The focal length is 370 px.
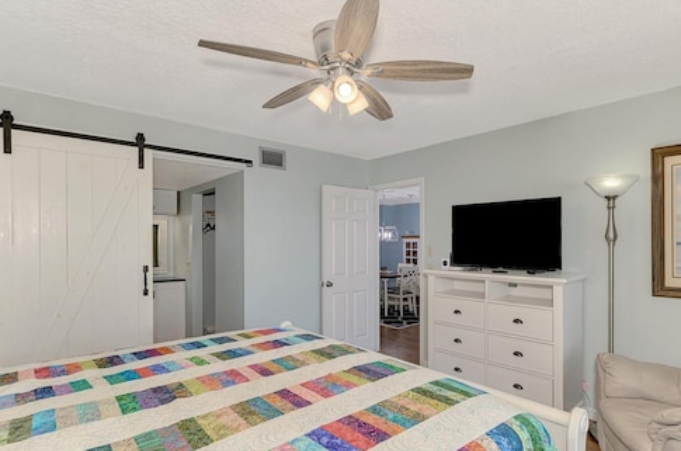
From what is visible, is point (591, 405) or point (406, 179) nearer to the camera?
point (591, 405)

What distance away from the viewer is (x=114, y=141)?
123 inches

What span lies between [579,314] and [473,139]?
1884 mm

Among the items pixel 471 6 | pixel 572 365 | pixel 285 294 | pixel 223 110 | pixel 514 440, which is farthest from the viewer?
pixel 285 294

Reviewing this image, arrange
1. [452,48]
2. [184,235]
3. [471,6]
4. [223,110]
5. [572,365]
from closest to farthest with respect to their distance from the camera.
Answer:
[471,6] → [452,48] → [572,365] → [223,110] → [184,235]

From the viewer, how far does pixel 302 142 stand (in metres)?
4.05

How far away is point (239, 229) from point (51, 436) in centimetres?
275

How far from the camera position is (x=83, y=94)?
114 inches

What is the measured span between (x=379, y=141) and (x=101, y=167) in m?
2.48

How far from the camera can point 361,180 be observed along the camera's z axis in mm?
4754

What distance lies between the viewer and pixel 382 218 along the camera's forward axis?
33.8ft

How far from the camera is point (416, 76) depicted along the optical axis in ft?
5.58

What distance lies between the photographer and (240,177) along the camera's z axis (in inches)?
153

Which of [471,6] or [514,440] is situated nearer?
[514,440]

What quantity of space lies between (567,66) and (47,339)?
4.01m

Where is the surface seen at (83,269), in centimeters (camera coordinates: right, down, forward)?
(-195, 34, 298)

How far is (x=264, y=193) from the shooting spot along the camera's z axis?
3.92m

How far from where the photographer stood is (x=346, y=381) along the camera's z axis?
1.59m

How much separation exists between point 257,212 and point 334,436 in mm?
2947

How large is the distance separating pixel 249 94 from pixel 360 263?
2414 millimetres

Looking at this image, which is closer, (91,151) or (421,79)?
(421,79)

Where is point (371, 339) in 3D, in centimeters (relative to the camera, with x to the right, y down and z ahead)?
(40, 142, 453)

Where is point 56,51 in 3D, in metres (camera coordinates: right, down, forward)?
(-1.58, -0.97, 2.24)
